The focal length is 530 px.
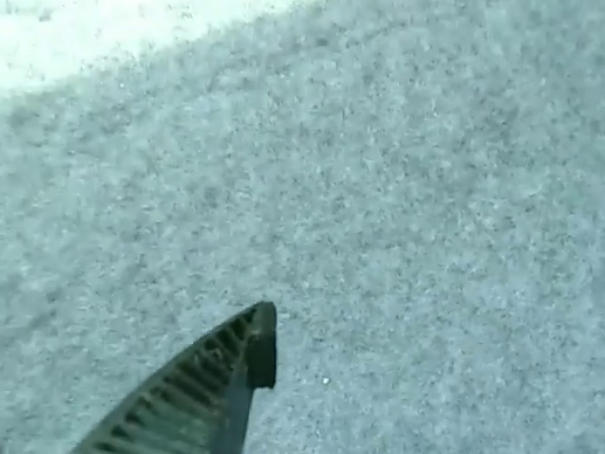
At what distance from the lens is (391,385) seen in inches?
7.55

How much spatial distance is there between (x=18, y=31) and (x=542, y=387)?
0.788ft

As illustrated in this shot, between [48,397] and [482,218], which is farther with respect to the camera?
[482,218]

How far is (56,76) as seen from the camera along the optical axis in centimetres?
20.3

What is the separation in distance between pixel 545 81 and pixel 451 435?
14.6cm

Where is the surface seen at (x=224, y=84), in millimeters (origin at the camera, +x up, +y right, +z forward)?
(56, -31, 207)

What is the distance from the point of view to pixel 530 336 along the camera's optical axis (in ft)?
0.652

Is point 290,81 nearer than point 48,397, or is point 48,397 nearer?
point 48,397

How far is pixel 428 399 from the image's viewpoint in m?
0.192

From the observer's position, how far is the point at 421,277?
7.85 inches

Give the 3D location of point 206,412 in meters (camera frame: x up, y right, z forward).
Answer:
(-0.032, -0.017, 0.093)

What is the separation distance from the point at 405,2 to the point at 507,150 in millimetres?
74

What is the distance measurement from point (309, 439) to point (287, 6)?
0.166 m

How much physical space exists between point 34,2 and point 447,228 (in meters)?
0.182

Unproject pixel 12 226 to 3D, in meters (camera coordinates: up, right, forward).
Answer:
(0.000, -0.103, 0.192)

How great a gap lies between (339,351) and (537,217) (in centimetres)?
9.5

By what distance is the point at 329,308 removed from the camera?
19.5cm

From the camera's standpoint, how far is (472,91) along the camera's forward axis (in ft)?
0.698

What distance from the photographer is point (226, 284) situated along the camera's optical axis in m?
0.194

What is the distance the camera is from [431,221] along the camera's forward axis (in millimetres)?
203
